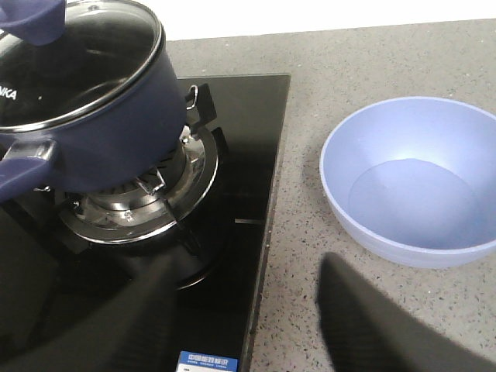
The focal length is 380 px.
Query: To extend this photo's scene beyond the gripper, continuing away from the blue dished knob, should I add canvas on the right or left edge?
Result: right
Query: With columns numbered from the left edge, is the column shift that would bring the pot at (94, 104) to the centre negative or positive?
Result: positive
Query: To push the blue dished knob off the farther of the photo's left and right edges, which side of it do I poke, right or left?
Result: left
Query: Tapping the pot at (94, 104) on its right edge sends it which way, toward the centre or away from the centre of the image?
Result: away from the centre
